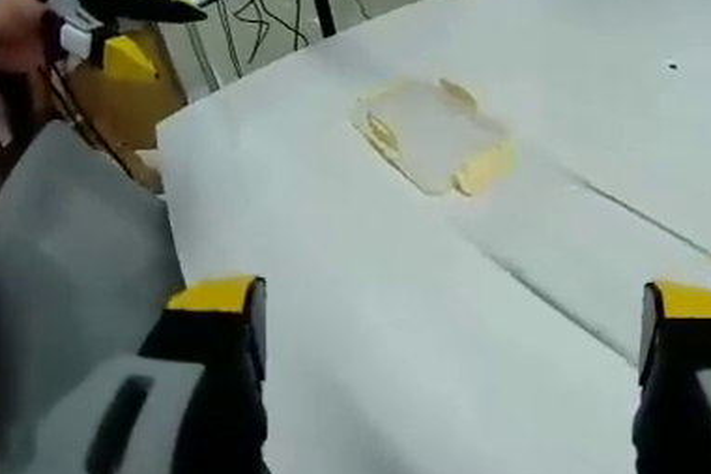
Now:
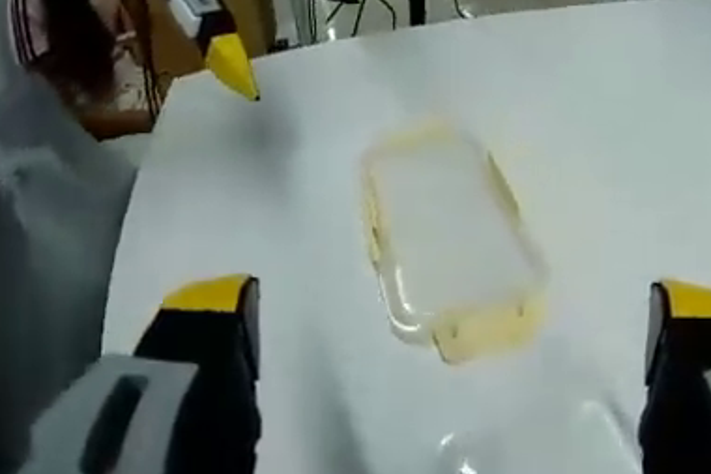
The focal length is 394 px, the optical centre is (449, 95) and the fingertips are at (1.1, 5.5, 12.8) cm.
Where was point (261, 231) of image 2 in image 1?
[296, 177]
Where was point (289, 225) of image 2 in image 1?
[314, 170]
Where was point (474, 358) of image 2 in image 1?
[484, 185]
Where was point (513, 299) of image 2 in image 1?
[494, 146]
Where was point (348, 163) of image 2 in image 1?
[342, 118]
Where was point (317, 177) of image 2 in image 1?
[322, 136]
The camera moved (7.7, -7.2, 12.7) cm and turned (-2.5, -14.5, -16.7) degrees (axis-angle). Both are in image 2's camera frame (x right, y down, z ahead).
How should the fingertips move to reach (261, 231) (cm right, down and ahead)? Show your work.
In image 1: (296, 177)
Lens distortion: too large to triangulate
Estimated depth ≈ 26.7 cm
Right of the camera ≈ -14.6 cm
Down from the camera ≈ 10.5 cm
Offset = (right, down, depth) − fingertips = (-14.6, 10.5, 26.7) − (1.1, 5.5, 12.8) = (-15.7, 5.0, 13.9) cm
Between the fingers? no
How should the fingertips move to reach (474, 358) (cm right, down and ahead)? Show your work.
In image 1: (484, 185)
Lens distortion: too large to triangulate
Estimated depth ≈ 19.4 cm
Right of the camera ≈ 1.4 cm
Down from the camera ≈ 15.5 cm
Offset = (right, down, depth) − fingertips = (1.4, 15.5, 19.4) − (1.1, 5.5, 12.8) = (0.3, 10.0, 6.6) cm
Between the fingers? no
